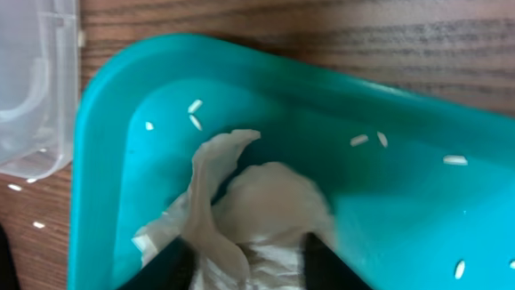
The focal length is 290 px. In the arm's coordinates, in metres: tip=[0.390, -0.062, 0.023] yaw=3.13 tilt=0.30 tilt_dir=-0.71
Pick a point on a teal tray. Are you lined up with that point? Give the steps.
Teal tray: at (430, 213)
Spot straight below the gripper: (247, 246)
Error right in the image ~ 0.063 m
Error up in the image ~ 0.006 m
Image right, in the arm's axes = (cos(yaw), sin(yaw)) = (cos(3.13), sin(3.13)) = (-1.000, 0.012)
Image up, in the arm's axes = (-sin(yaw), cos(yaw)) = (-0.012, -1.000)
Move = error right * image right + error up * image up = 0.063 * (-1.000, 0.012) + 0.006 * (-0.012, -1.000) = (-0.063, -0.005) m
Goal = tip + move = (0.390, -0.062) + (-0.063, -0.005) = (0.327, -0.067) m
Length of the move = sqrt((-0.063)**2 + (-0.005)**2) = 0.063 m
Lined up (within 0.02 m)? 0.063 >= 0.02, so no
